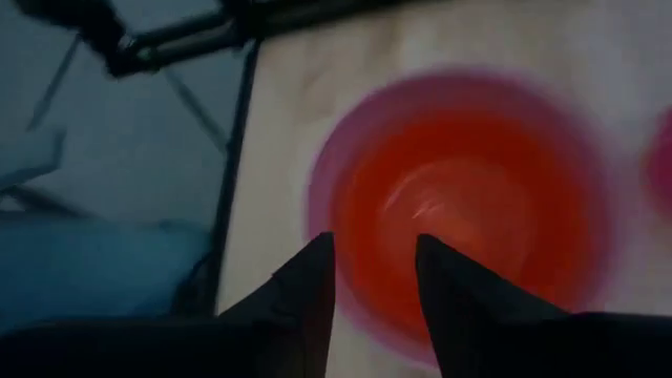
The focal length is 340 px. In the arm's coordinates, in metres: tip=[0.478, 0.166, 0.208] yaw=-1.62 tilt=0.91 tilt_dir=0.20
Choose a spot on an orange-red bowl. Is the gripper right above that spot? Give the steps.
Orange-red bowl: at (461, 219)
Where the gripper would land: (430, 330)
Gap right in the image ~ 0.034 m
Gap up in the image ~ 0.054 m
Image right, in the arm's axes = (cos(yaw), sin(yaw)) = (cos(-1.62), sin(-1.62)) = (-0.049, -0.999)
Image up, in the arm's axes = (-sin(yaw), cos(yaw)) = (0.999, -0.049)
Move = gap right * image right + gap up * image up = 0.034 * (-0.049, -0.999) + 0.054 * (0.999, -0.049) = (0.052, -0.037) m
New position = tip + move = (0.478, 0.166) + (0.052, -0.037) = (0.530, 0.129) m
Distance to move = sqrt(0.052**2 + (-0.037)**2) = 0.064 m
Lined up (within 0.02 m)? 0.064 >= 0.02, so no
